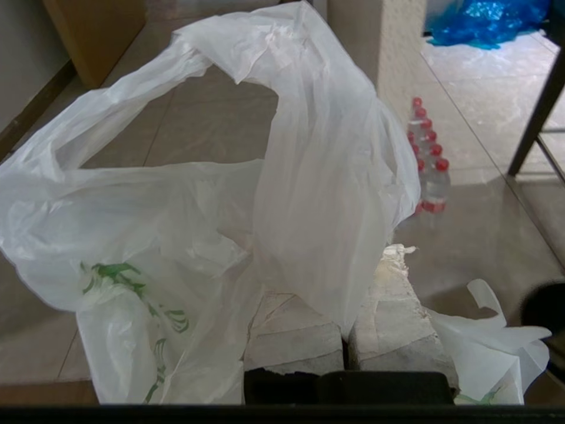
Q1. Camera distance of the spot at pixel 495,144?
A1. 1.33m.

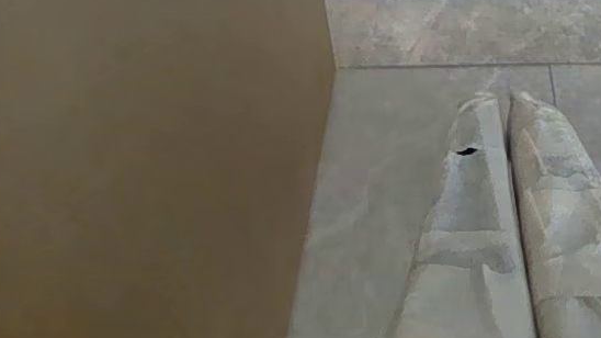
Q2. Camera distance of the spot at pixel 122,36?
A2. 0.53m.

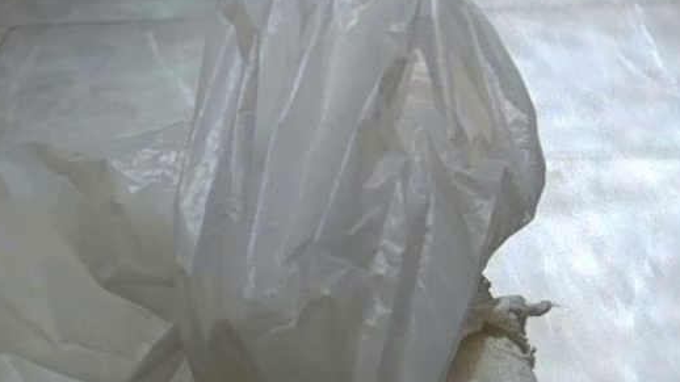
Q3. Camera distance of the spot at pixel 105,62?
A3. 1.49m.

